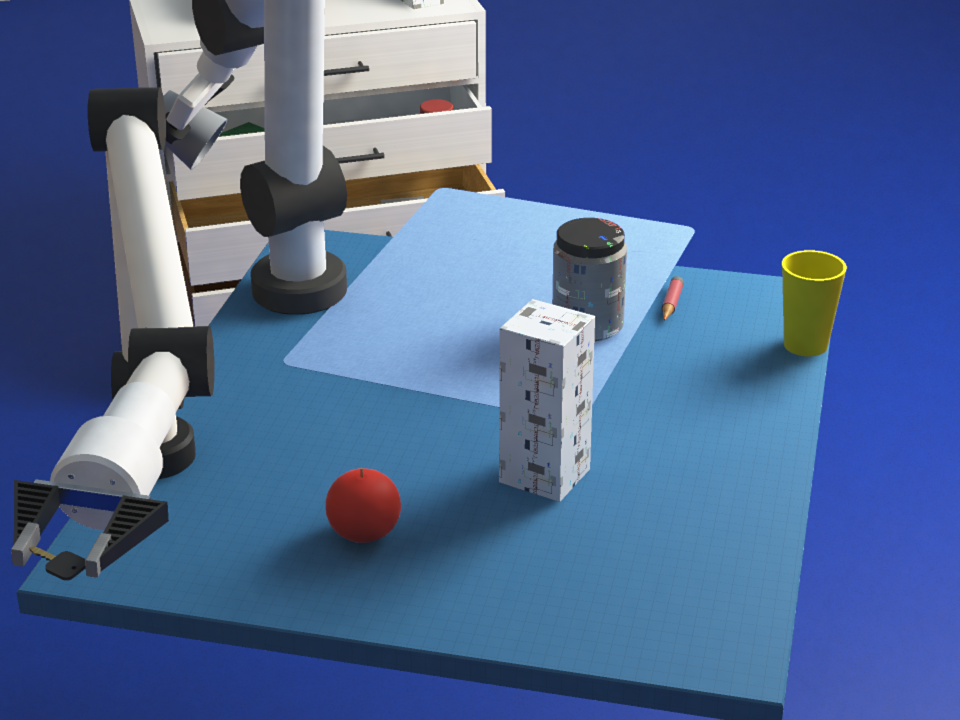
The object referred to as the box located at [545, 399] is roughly 0.20 meters long.
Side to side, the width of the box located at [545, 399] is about 0.10 meters.
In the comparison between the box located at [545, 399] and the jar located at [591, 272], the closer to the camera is the box.
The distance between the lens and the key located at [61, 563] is 1.35 meters.
